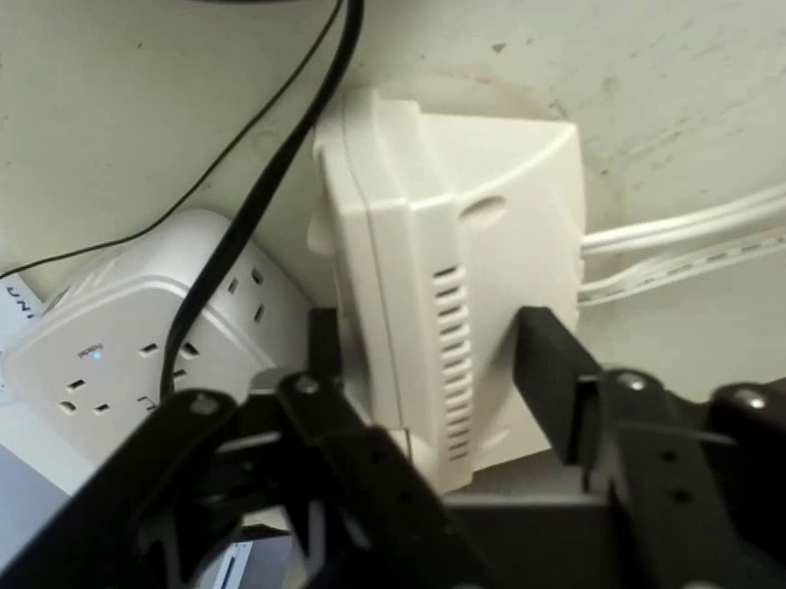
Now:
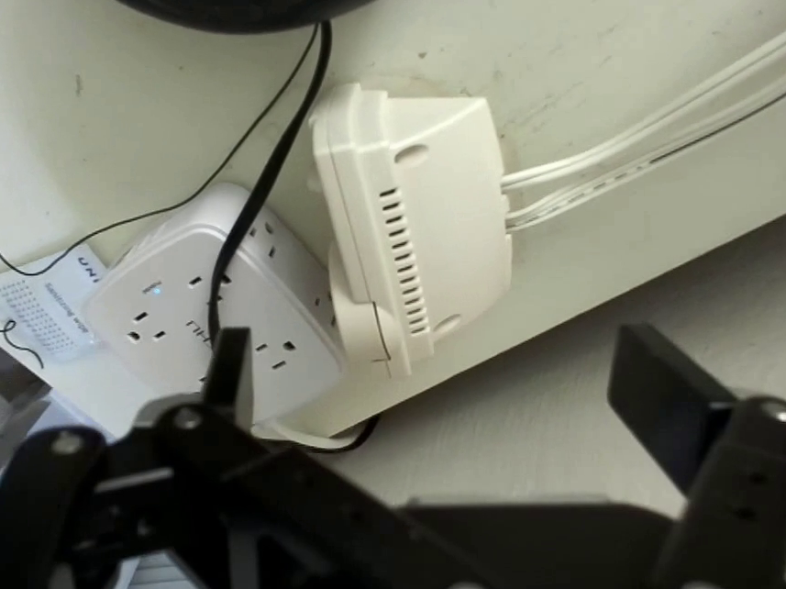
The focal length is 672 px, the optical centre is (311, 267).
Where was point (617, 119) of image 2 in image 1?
[782, 161]
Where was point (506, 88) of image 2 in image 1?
[621, 104]
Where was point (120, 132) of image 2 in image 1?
[56, 130]
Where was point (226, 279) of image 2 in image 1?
[190, 349]
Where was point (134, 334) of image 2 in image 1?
[68, 404]
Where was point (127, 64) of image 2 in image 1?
[62, 35]
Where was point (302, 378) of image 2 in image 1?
hidden
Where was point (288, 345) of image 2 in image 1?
hidden
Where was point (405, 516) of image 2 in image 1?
on the gripper
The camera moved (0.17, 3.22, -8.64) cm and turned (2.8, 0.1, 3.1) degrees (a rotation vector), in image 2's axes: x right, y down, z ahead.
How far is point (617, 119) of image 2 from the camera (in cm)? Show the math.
Same point in image 1: (782, 161)
Lens distortion: small
Corrected for the turn = (782, 161) rotated by (-2.8, -0.1, -3.1) degrees = (771, 170)
Parallax in x = 771 − 617 = 154 px
Pixels from centre = 771 − 311 = 460 px
Depth = (focal length × move right − pixels from centre × move ahead) ÷ parallax = (672 × 0.17 − 460 × (-8.64)) ÷ 154 = (114.24 − (-3974.4)) ÷ 154 = 4088.64 ÷ 154 = 26.5 cm
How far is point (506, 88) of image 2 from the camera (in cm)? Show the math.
Same point in image 1: (621, 104)
Lens distortion: small
Corrected for the turn = (621, 104) rotated by (-2.8, -0.1, -3.1) degrees = (608, 122)
Parallax in x = 608 − 506 = 102 px
Pixels from centre = 608 − 311 = 297 px
Depth = (focal length × move right − pixels from centre × move ahead) ÷ parallax = (672 × 0.17 − 297 × (-8.64)) ÷ 102 = (114.24 − (-2566.08)) ÷ 102 = 2680.32 ÷ 102 = 26.3 cm
